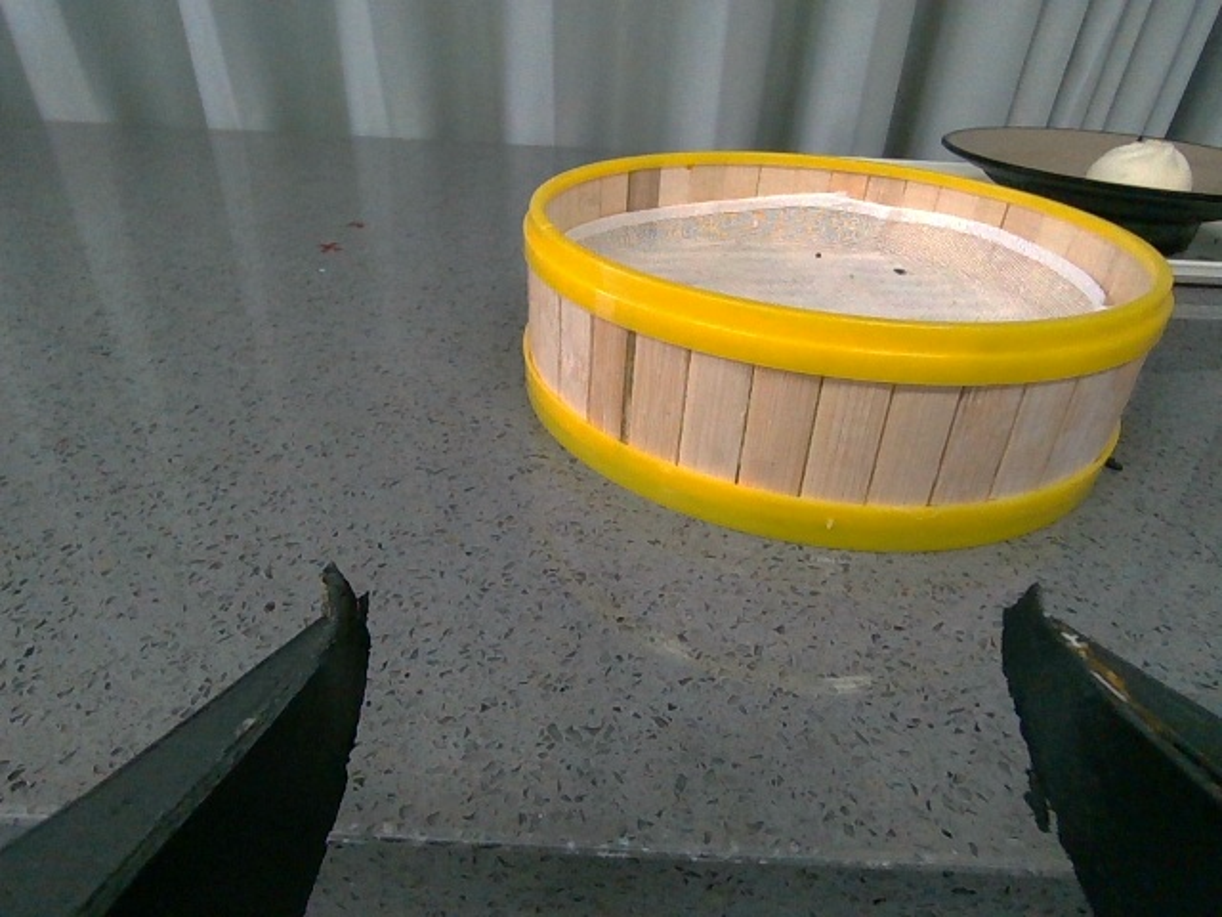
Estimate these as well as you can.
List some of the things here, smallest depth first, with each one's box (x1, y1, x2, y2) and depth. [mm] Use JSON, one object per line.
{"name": "yellow rimmed wooden basket", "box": [523, 153, 1172, 550], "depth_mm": 201}
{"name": "white round bun", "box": [1086, 139, 1193, 191], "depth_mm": 406}

